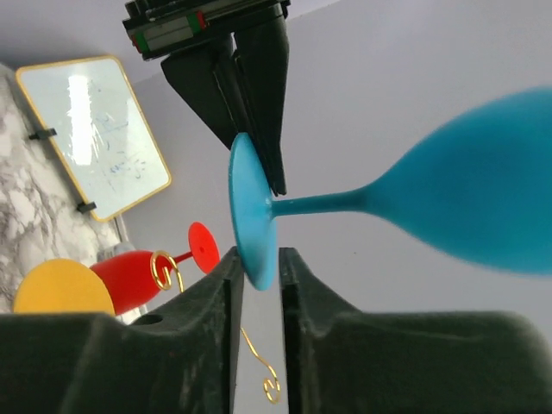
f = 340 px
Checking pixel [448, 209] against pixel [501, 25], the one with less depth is pixel [448, 209].
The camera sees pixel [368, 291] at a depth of 0.735 metres.
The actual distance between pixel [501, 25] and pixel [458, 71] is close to 0.128 metres.
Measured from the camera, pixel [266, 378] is 0.745 metres away.
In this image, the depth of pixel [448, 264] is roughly 0.715 metres.
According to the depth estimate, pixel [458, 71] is 0.718 metres from the camera.
